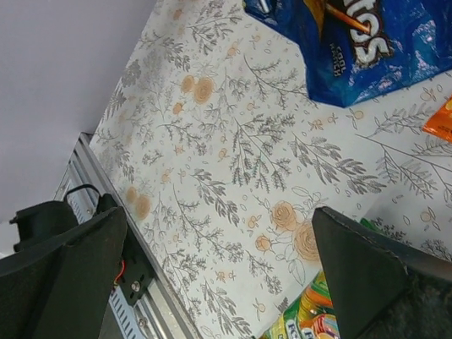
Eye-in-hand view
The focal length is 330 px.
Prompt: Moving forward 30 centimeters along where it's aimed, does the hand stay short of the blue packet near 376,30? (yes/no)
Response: No

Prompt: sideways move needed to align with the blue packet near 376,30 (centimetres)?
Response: 13.6 centimeters right

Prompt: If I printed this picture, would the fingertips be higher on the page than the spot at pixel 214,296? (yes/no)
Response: Yes

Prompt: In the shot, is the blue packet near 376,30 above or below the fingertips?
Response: Above

